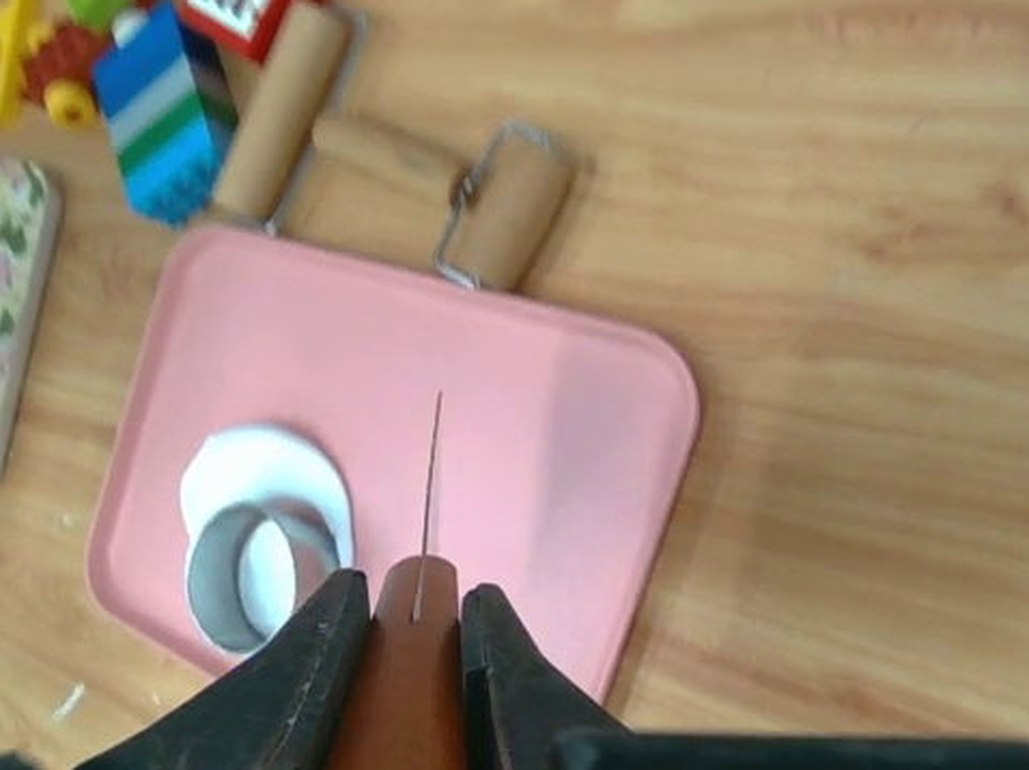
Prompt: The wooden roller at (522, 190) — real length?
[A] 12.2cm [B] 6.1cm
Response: [B] 6.1cm

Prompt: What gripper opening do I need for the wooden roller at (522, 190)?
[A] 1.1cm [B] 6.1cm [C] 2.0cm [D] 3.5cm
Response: [D] 3.5cm

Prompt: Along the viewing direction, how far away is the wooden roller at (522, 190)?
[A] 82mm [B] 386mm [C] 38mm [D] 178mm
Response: [B] 386mm

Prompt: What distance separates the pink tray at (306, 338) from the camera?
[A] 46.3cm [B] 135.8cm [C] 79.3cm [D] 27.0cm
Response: [A] 46.3cm

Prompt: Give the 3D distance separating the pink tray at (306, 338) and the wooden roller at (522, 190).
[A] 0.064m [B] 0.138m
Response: [B] 0.138m

